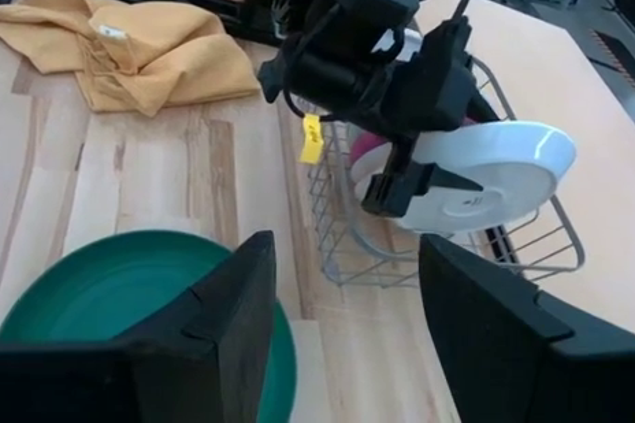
Prompt: Lateral shift needed to align the end effector with the green plate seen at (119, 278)? Round it.
Response: About 8 inches left.

Prompt: how far is the white dish seen at (512, 155) in front of gripper along the direction its pointing
Round it.
Response: Around 11 inches to go.

Prompt: What's the horizontal offset of the white dish seen at (512, 155) from the tool tip in this view? Round it.
Response: 7 inches right or so.

Prompt: Project the fingertip-to-green plate vector onto the approach axis: how long is it? Round it.
Response: Approx. 11 inches.

